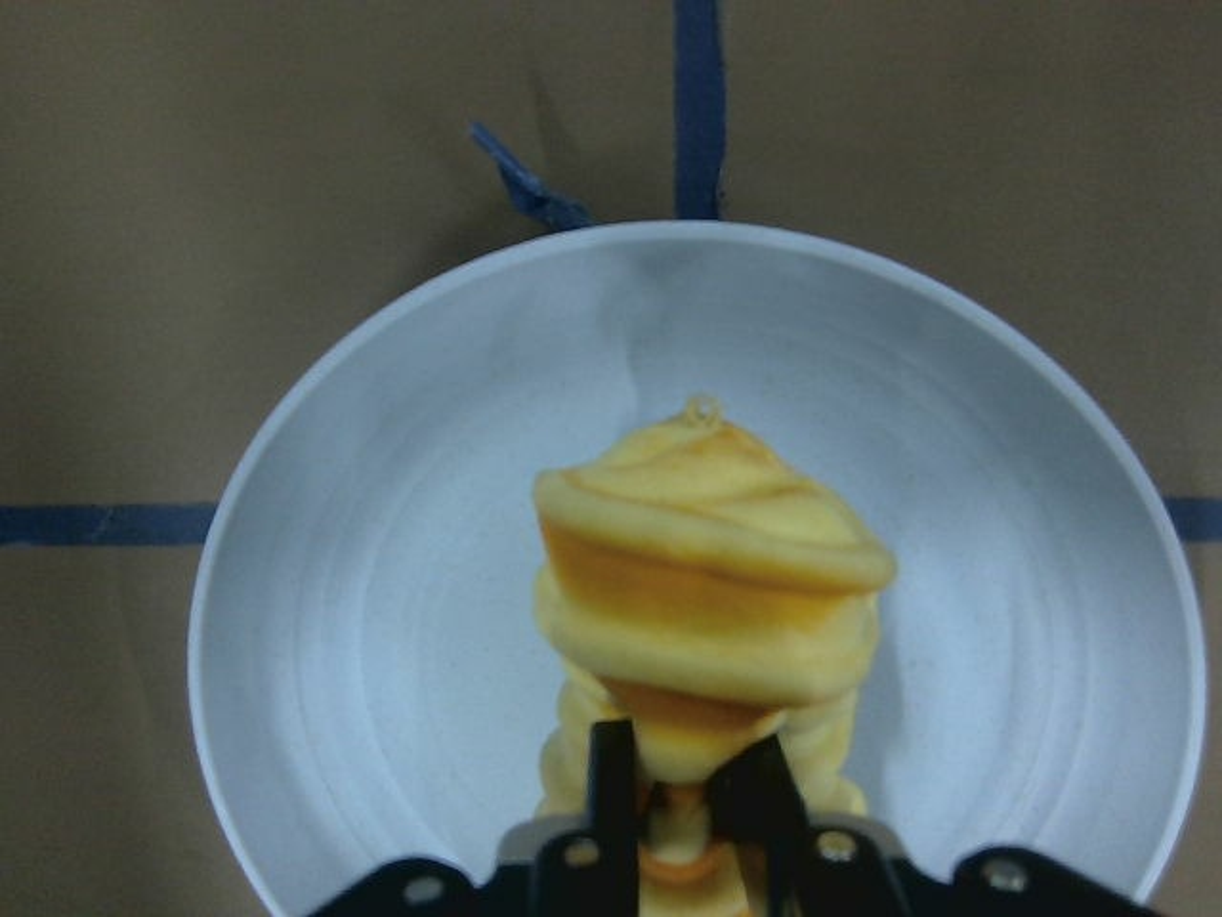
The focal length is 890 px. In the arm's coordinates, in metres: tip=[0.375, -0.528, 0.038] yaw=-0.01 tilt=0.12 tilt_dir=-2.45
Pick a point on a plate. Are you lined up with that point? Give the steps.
Plate: at (375, 677)
Spot straight below the gripper: (680, 778)
Error right in the picture ≈ -0.071 m
Error up in the picture ≈ 0.000 m
Picture right, in the arm's axes = (cos(yaw), sin(yaw)) = (cos(-0.01), sin(-0.01)) = (1.000, -0.010)
Picture up, in the arm's axes = (-sin(yaw), cos(yaw)) = (0.010, 1.000)
Move = error right * picture right + error up * picture up = -0.071 * (1.000, -0.010) + 0.000 * (0.010, 1.000) = (-0.071, 0.001) m
New position = tip + move = (0.375, -0.528) + (-0.071, 0.001) = (0.304, -0.527) m
Length of the move = sqrt((-0.071)^2 + 0.001^2) = 0.071 m
Lined up (within 0.02 m)? 0.071 >= 0.02, so no
